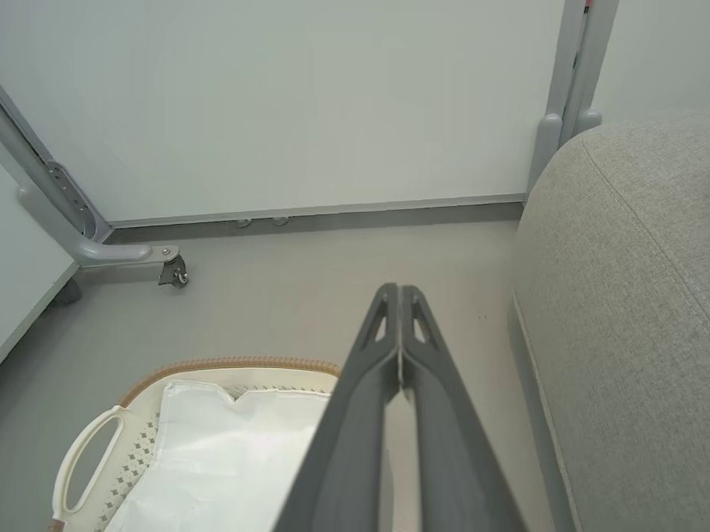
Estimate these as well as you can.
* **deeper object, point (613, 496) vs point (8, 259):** Point (8, 259).
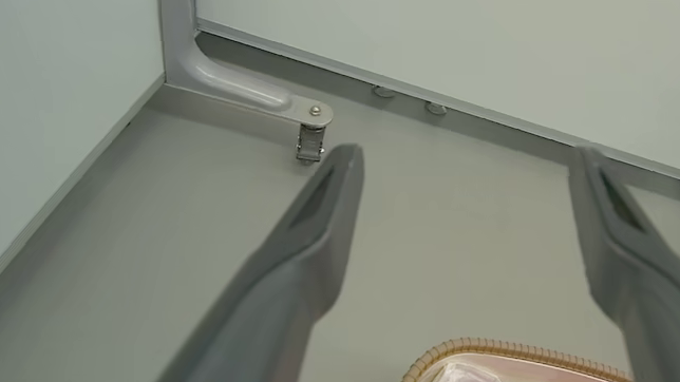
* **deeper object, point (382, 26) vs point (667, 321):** Point (382, 26).
